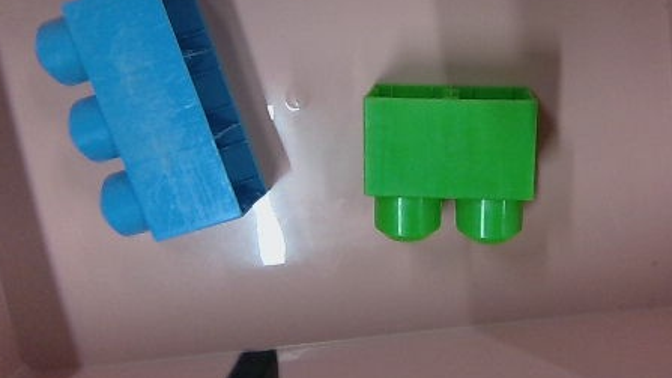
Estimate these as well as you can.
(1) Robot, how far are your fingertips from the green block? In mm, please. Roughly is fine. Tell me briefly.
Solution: Right now, the green block is 105 millimetres from the gripper tips.
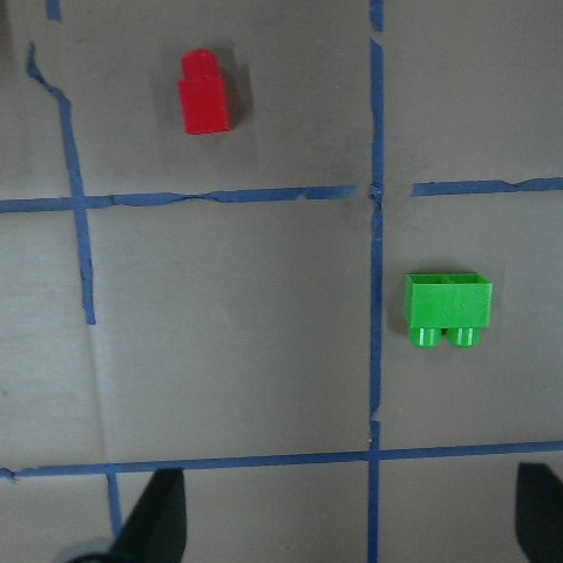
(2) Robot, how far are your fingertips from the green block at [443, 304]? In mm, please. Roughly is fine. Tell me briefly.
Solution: Right now, the green block at [443, 304] is 288 millimetres from the gripper tips.
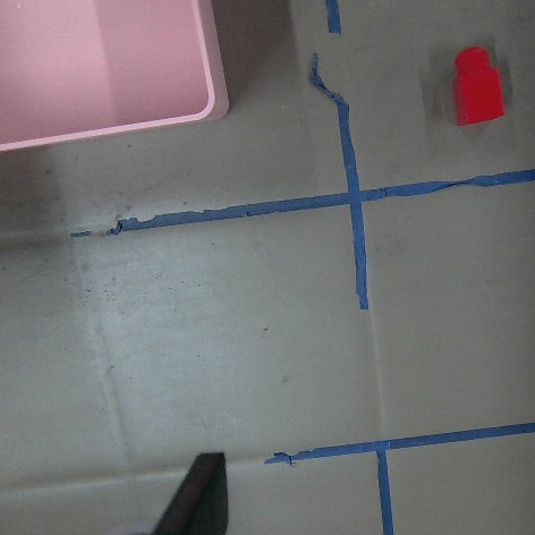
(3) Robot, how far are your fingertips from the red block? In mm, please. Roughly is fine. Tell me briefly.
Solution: Right now, the red block is 338 millimetres from the gripper tips.
